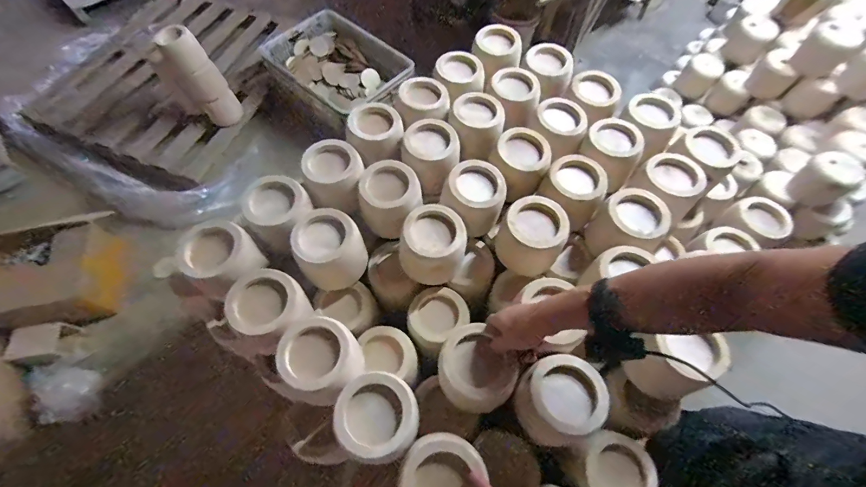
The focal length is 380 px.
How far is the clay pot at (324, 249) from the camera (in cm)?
78.6
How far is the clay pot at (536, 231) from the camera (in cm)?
78.6
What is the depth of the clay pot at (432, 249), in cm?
80.3
